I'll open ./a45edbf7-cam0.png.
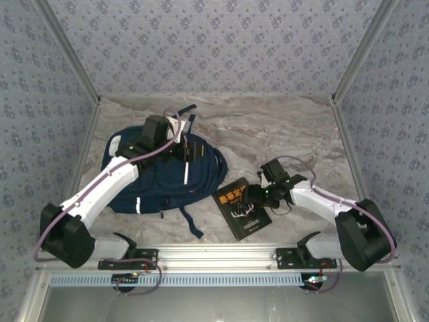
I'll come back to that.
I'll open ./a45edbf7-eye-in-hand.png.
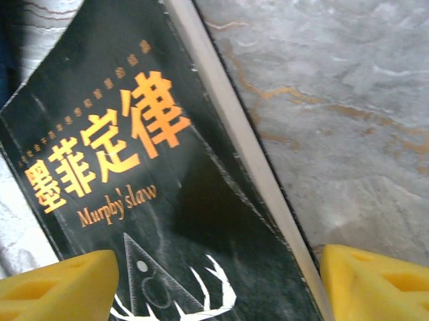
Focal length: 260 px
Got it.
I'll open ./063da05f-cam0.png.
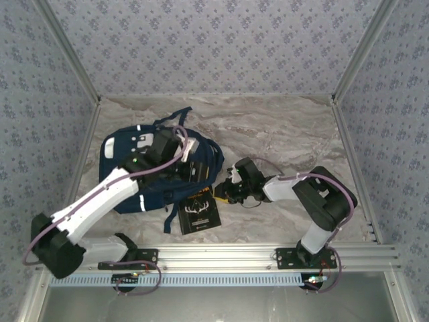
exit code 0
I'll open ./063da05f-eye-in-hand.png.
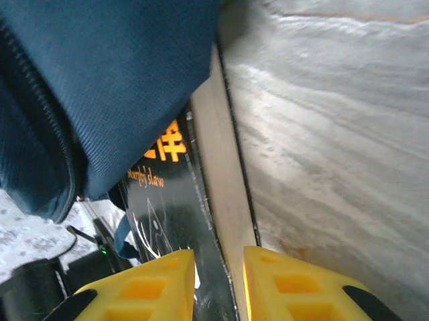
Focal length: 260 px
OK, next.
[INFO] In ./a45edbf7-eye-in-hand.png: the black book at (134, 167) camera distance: 11.9 centimeters
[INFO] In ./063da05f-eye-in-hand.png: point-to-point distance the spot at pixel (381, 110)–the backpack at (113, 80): 7.0 centimeters
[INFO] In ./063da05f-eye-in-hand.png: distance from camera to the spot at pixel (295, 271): 7.1 centimeters
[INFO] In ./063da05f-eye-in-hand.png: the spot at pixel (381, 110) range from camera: 5.6 centimeters
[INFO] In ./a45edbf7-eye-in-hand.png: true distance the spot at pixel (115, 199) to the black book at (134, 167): 2.5 centimeters
